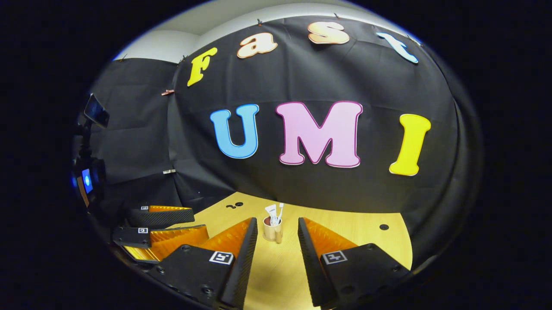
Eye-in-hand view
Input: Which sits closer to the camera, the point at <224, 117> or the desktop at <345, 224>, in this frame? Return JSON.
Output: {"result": "desktop at <345, 224>"}
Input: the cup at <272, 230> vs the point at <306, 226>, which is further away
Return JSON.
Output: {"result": "cup at <272, 230>"}
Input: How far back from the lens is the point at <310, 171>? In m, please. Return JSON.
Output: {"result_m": 0.618}
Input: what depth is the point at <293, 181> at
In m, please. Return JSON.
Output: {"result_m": 0.686}
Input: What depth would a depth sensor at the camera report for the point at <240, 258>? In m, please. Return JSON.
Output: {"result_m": 0.067}
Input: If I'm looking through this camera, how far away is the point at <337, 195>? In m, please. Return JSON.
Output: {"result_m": 0.608}
